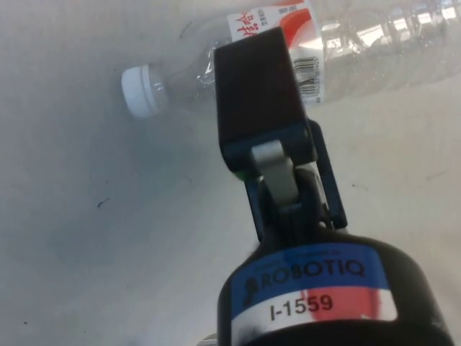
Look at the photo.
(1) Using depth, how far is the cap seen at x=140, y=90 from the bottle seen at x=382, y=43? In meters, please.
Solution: 0.14 m.
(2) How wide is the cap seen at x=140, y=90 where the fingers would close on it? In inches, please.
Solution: 1 in.
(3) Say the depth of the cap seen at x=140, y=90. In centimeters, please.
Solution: 27 cm.
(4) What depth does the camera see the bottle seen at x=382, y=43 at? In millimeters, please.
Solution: 247 mm.
